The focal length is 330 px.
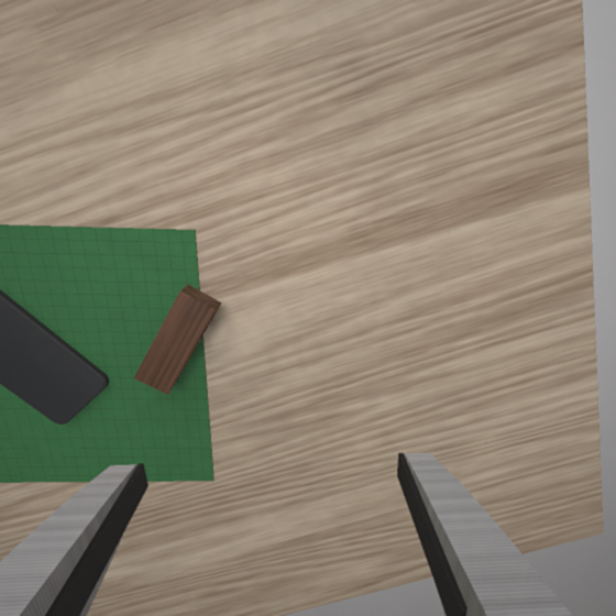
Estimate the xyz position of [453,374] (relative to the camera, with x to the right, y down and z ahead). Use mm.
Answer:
(142, 65, 324)

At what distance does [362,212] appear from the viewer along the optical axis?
0.895ft

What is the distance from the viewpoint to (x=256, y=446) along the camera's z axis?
0.342 m

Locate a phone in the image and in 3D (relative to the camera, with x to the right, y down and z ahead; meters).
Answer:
[44, 365], at (-0.232, 0.051, 0.293)

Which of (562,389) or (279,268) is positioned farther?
(562,389)

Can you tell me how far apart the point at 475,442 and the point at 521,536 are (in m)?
0.159

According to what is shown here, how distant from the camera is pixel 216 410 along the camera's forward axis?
1.072 feet

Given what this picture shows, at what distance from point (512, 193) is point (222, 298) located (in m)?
0.256

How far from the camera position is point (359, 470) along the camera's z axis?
0.357 metres

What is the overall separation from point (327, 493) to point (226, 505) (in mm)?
112

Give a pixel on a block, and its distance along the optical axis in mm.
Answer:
(177, 339), 274 mm

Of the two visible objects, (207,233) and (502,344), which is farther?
(502,344)

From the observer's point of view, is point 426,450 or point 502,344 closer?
point 502,344

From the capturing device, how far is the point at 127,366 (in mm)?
306

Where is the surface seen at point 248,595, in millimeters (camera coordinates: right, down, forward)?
(-74, 355, 412)

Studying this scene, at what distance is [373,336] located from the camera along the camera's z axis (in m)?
0.308

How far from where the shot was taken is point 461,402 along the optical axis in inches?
13.16

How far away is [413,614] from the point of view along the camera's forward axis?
4.813ft

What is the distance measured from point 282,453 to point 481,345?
22.5 cm
